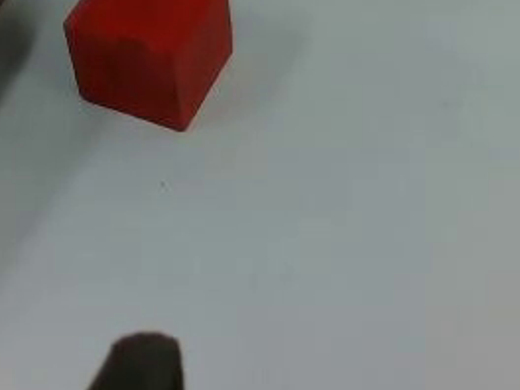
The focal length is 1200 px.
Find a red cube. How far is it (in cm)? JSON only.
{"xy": [150, 24], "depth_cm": 46.2}
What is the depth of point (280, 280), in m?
0.443
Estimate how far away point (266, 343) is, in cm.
42.7
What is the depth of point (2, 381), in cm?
42.2
